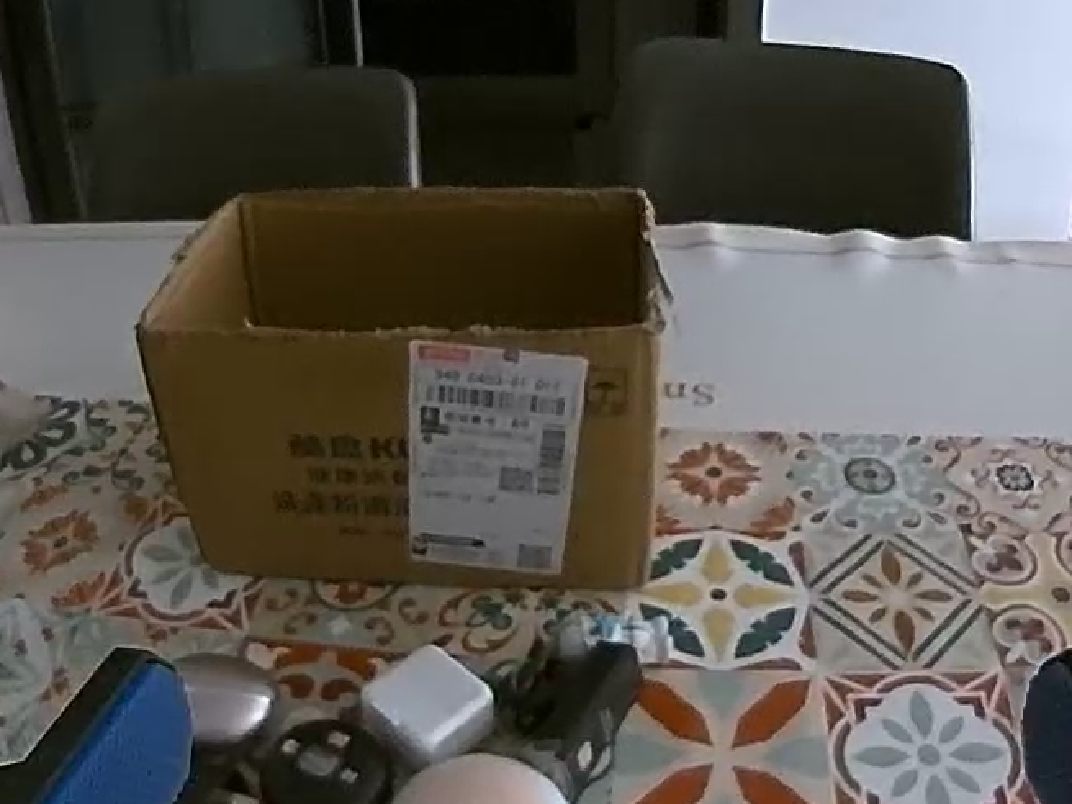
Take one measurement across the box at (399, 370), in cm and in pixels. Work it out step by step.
Real size ≈ 21.0 cm
Opposite edges: (397, 578), (401, 189)
Apparent size = √((401 − 397)² + (578 − 189)²) = 389 px
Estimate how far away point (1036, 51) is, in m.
1.583
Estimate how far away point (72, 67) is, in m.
1.793
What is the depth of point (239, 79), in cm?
93.3
